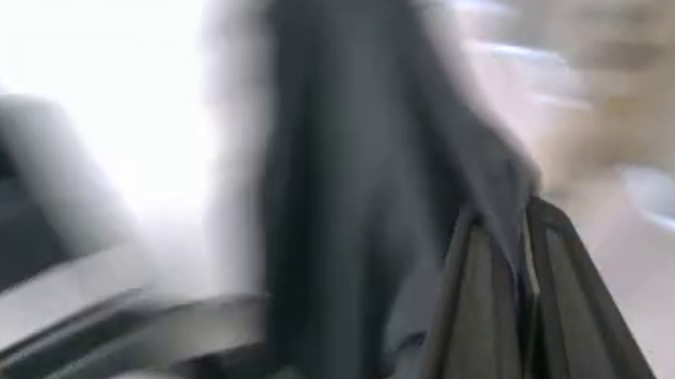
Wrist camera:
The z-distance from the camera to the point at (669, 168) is 1.38 meters.
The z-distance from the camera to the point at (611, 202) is 1.36 meters.
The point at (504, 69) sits 1.58 meters from the camera.
